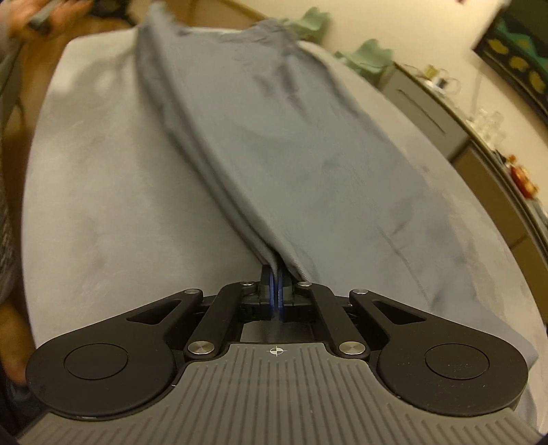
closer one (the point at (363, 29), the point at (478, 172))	point at (478, 172)
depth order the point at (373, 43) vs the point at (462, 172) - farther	point at (373, 43)
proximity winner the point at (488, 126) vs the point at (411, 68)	point at (488, 126)
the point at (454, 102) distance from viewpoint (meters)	1.25
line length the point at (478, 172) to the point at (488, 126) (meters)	0.42
